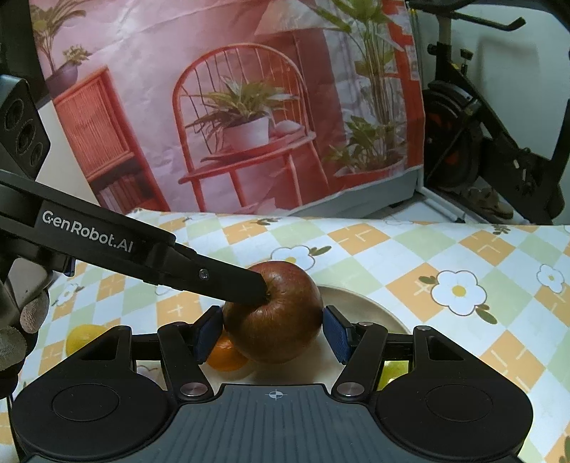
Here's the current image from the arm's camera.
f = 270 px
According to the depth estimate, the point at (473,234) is 244 mm from the camera.
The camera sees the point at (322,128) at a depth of 809 mm.
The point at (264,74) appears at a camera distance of 662 mm.
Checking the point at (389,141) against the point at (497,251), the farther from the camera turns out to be the point at (389,141).
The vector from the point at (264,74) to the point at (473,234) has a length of 699 mm.
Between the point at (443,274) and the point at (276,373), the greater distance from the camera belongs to the point at (443,274).
